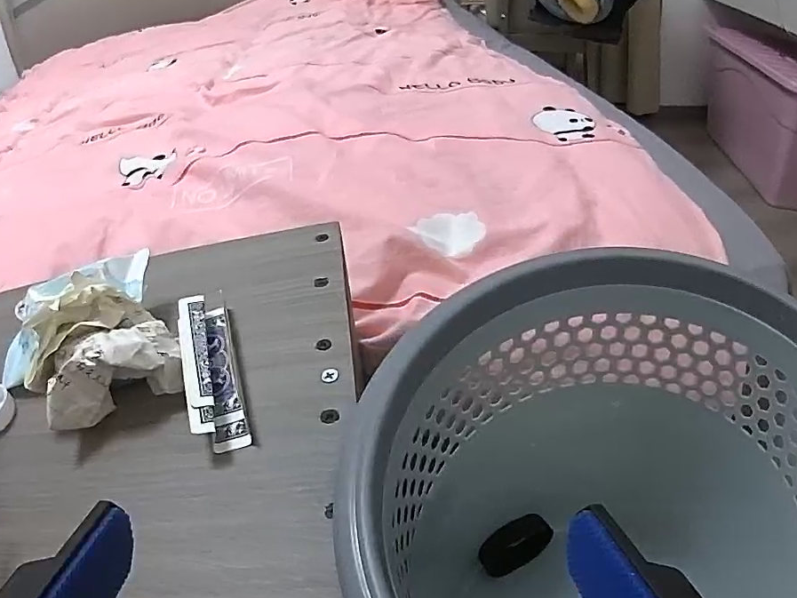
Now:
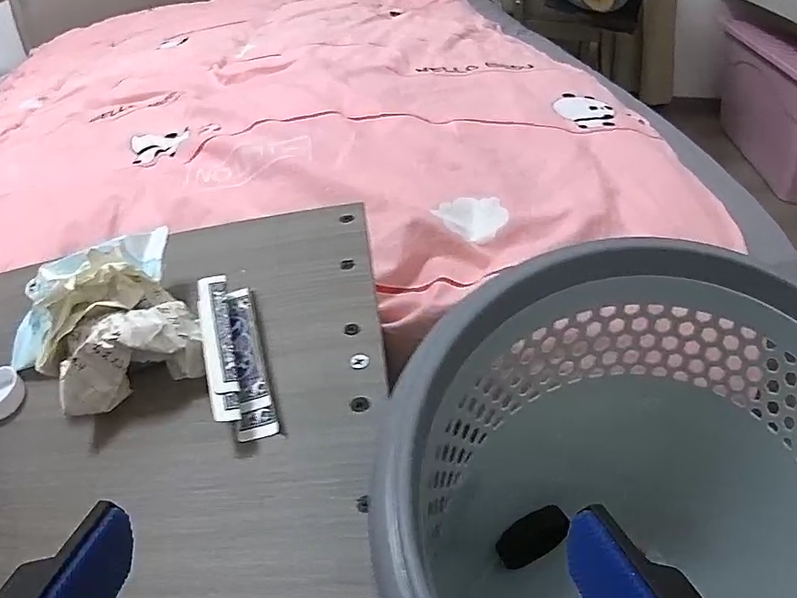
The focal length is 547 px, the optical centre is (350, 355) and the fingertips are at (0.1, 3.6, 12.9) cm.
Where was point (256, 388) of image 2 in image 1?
[232, 402]
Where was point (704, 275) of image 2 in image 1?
[676, 282]
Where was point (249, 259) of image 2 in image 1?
[227, 278]
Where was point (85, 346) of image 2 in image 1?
[70, 363]
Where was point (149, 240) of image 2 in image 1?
[132, 262]
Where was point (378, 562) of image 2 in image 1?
[341, 565]
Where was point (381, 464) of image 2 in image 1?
[345, 471]
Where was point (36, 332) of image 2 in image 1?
[26, 352]
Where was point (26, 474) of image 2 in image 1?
[18, 485]
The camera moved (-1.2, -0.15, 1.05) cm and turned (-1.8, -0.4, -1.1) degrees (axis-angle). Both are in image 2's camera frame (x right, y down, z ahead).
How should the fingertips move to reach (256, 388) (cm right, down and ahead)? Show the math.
In image 1: (232, 402)
Lens distortion: too large to triangulate
Depth by eye ≈ 23.8 cm
Right of the camera = (x - centre x) × depth / focal length = (256 - 350) × 23.8 / 547 = -4.1 cm
Down from the camera = (y - centre y) × depth / focal length = (388 - 355) × 23.8 / 547 = 1.4 cm
From the fingertips = (right, down, depth) - fingertips = (-4.1, 1.4, 23.8) - (0.1, 3.6, 12.9) = (-4.2, -2.2, 10.9) cm
Between the fingers? no
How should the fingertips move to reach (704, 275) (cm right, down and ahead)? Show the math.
In image 1: (676, 282)
Lens distortion: too large to triangulate
Depth by eye ≈ 23.7 cm
Right of the camera ≈ 18.2 cm
Down from the camera ≈ -4.1 cm
From the fingertips = (right, down, depth) - fingertips = (18.2, -4.1, 23.7) - (0.1, 3.6, 12.9) = (18.1, -7.7, 10.8) cm
Between the fingers? no
